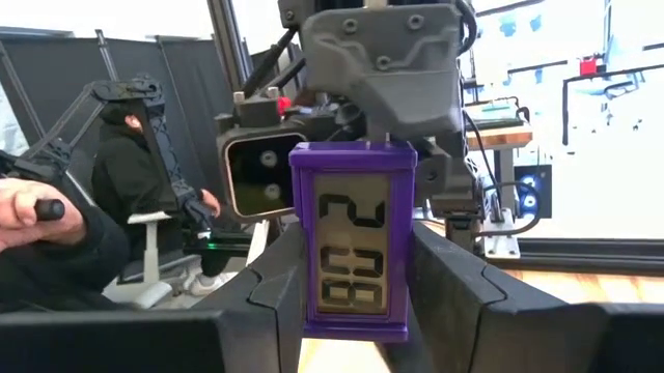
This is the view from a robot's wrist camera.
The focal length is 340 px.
which of pixel (214, 18) and pixel (354, 173) does the camera see from farther away
Answer: Pixel (214, 18).
Now find how far pixel (354, 173) is from pixel (595, 225).
Answer: Roughly 0.651 m.
what is distance of pixel (314, 55) to the camera
Answer: Roughly 0.121 m.
What is the depth value of pixel (369, 61)?
Answer: Roughly 0.121 m.
Is it pixel (307, 30) or pixel (449, 225) that's farther from the camera?
Answer: Pixel (449, 225).
Is distance camera to pixel (595, 225) smaller than 0.23 m? Write 1 for yes and 0 for no.
Answer: 0
How far are pixel (307, 30) and pixel (369, 61) from each other?
Answer: Roughly 0.025 m.
